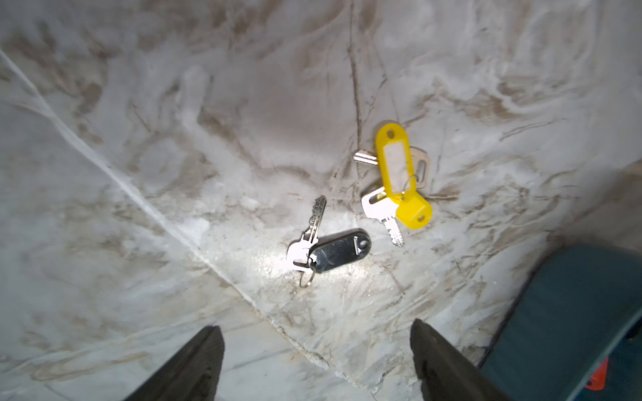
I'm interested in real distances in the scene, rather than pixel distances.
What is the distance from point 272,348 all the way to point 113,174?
161mm

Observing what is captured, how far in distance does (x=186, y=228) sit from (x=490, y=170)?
220 millimetres

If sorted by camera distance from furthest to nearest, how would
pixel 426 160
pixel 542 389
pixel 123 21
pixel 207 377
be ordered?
pixel 542 389 → pixel 426 160 → pixel 123 21 → pixel 207 377

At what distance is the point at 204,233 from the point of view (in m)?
0.15

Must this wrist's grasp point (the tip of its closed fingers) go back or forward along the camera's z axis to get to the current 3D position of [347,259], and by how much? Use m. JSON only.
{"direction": "forward", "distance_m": 0.073}

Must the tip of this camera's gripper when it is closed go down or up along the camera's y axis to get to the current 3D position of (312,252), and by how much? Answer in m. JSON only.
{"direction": "up", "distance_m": 0.021}

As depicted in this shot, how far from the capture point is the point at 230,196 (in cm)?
14.2

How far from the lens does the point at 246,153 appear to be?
0.446 feet

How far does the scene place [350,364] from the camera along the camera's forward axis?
211mm

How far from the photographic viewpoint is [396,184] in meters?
0.15

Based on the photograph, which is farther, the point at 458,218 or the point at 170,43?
the point at 458,218

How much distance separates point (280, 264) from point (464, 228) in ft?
0.49

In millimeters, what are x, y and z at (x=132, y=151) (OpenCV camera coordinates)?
(-103, -30, 125)

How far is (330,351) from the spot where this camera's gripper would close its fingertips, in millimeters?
126

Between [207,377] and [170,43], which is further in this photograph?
[170,43]

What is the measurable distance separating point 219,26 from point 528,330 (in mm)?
316

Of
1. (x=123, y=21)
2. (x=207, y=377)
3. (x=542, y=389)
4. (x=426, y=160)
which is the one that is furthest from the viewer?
(x=542, y=389)

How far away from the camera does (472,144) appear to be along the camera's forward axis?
0.529ft

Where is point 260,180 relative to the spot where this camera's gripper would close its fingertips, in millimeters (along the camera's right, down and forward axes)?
(-36, -67, 47)

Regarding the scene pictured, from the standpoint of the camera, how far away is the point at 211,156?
5.25 inches

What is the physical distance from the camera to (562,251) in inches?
7.94

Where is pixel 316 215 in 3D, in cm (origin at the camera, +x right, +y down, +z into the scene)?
(-0.1, 0.5, 15.7)

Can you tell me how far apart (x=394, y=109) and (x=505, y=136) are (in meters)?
0.09

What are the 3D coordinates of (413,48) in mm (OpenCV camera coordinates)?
(57, -89, 134)

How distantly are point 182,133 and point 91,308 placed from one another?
128mm

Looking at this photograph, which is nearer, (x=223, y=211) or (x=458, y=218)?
(x=223, y=211)

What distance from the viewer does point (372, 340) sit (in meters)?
0.21
